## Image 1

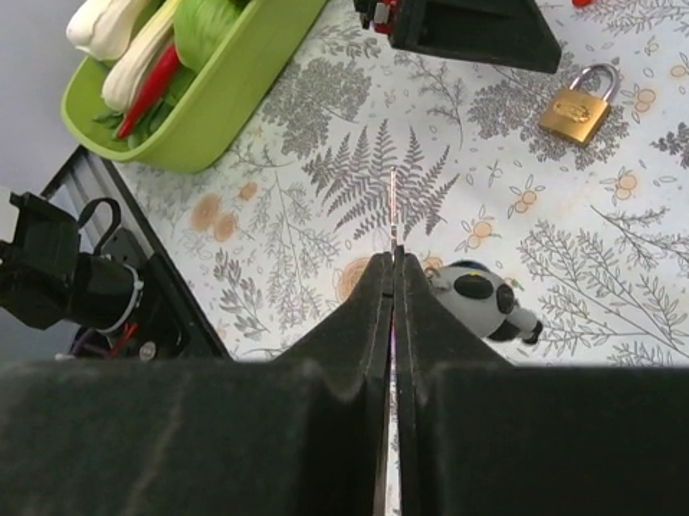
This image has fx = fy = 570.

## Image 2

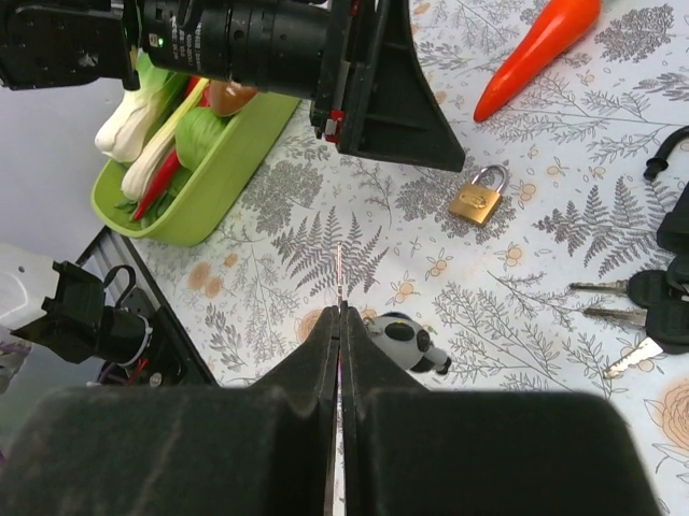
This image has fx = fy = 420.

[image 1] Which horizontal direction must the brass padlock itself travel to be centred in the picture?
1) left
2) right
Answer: 1)
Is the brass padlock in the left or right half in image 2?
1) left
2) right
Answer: 2)
